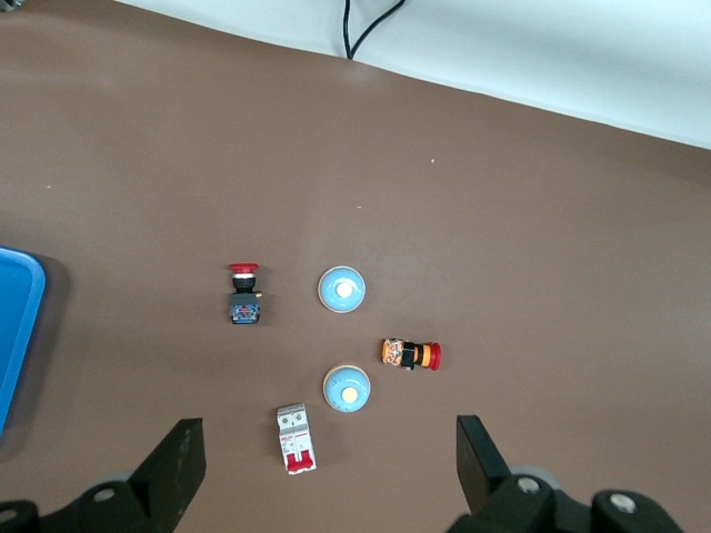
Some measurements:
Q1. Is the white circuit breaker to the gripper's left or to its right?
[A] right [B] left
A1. B

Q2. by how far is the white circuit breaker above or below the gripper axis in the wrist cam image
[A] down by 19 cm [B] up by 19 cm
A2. A

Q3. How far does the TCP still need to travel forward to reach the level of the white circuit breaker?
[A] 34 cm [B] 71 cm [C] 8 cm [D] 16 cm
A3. A

